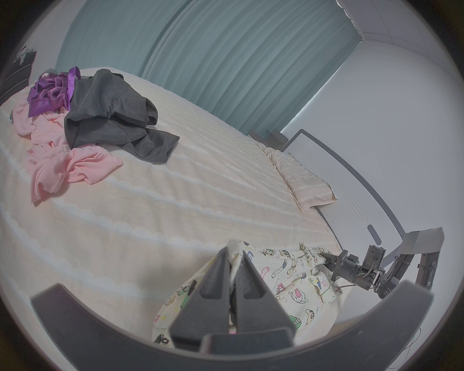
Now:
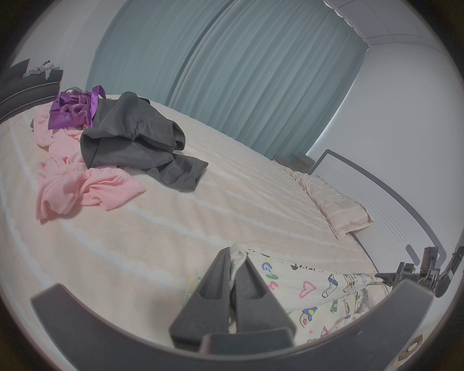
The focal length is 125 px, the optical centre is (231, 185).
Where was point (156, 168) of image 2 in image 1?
[131, 143]
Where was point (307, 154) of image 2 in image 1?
[281, 132]
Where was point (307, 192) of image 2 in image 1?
[276, 168]
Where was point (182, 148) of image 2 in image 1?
[155, 123]
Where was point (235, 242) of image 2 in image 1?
[201, 205]
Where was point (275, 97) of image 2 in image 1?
[255, 73]
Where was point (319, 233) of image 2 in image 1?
[282, 204]
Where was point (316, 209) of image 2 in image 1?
[283, 183]
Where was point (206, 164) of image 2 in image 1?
[177, 138]
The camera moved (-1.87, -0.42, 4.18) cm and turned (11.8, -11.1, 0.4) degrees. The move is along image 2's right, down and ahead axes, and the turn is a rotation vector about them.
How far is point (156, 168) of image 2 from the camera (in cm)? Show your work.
In image 1: (131, 143)
Lens distortion: too large to triangulate
Depth ≈ 22.9 cm
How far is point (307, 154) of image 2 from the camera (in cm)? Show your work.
In image 1: (281, 132)
Lens distortion: too large to triangulate
Depth ≈ 150.7 cm
